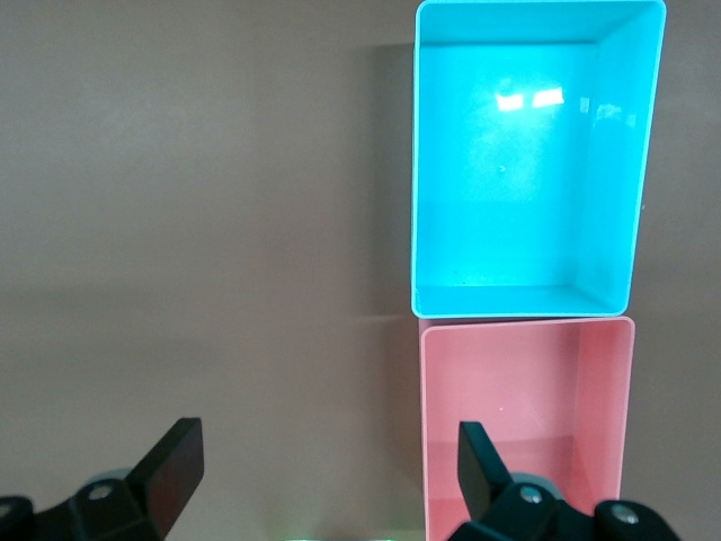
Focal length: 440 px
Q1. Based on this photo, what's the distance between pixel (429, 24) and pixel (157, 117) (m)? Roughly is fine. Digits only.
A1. 0.34

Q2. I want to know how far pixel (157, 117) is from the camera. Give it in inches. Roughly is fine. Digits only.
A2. 21

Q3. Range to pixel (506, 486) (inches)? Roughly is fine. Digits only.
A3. 4

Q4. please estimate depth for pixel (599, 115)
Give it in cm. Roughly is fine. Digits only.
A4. 52

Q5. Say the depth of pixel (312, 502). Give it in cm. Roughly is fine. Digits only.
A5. 65

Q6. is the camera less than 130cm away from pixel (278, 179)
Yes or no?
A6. yes

